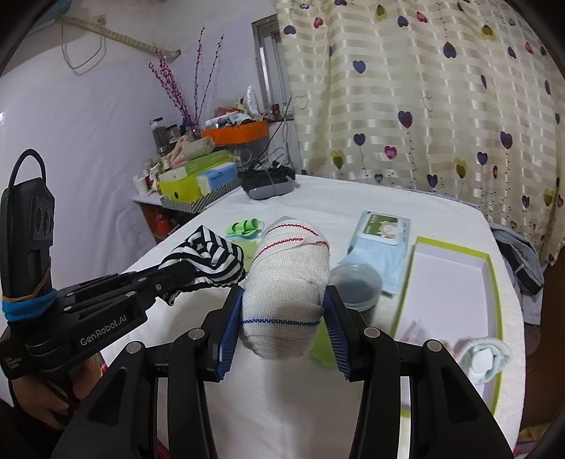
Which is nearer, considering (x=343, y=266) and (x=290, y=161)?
(x=343, y=266)

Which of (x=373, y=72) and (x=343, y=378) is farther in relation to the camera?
(x=373, y=72)

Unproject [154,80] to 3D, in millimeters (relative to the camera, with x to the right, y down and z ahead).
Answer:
(-720, -893, 840)

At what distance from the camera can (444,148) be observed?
0.538 m

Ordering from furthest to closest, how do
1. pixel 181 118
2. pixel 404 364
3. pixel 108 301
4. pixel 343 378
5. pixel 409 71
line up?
pixel 181 118 > pixel 409 71 > pixel 343 378 > pixel 108 301 > pixel 404 364

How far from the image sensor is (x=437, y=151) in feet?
1.801

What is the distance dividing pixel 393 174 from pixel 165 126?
1.221 metres

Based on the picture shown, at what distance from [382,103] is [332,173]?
0.332 m

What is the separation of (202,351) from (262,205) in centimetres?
51.6

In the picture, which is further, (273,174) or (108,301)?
(273,174)

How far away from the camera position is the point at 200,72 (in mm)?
835

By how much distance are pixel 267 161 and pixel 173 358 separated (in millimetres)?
1014

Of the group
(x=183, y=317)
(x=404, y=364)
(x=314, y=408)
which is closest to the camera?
(x=404, y=364)

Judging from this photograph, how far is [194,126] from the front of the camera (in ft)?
3.211

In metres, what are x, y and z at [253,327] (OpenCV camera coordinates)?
(-0.013, 0.043, 0.095)

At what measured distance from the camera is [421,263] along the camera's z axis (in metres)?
0.307

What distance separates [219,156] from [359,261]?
674 mm

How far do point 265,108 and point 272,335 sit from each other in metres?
1.024

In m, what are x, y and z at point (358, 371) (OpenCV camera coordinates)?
(0.028, 0.048, 0.063)

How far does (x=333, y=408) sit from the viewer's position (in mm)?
166

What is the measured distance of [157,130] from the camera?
0.990 m

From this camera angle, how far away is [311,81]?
589 mm

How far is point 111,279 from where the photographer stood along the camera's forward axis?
0.140 m
